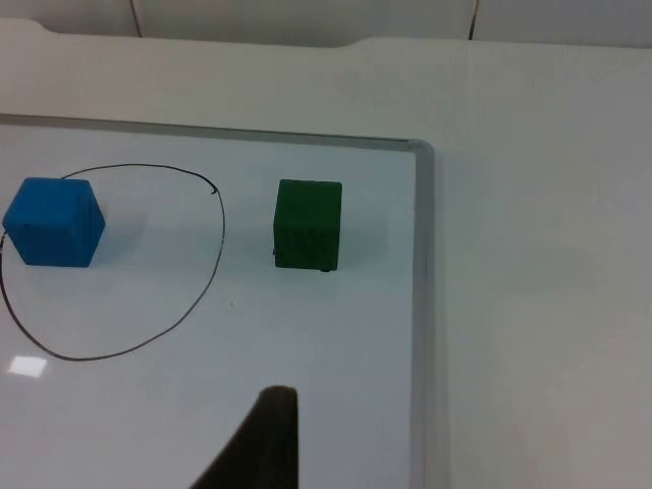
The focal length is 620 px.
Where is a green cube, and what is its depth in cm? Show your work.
Position in the image: (309, 206)
Endpoints: (304, 268), (309, 182)
Size in the image = √((309 - 304)² + (268 - 182)²) = 86 px
True size ≈ 6.7 cm
Distance from the camera = focal length · true size / size in the image = 620 · 6.7 / 86 = 48.3 cm
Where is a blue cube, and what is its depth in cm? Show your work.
Position in the image: (53, 221)
Endpoints: (53, 178), (53, 265)
Size in the image = 265 - 178 = 87 px
True size ≈ 6.6 cm
Distance from the camera = focal length · true size / size in the image = 620 · 6.6 / 87 = 47.0 cm
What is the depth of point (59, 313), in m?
0.459
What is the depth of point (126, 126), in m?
0.609
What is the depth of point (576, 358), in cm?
43.6
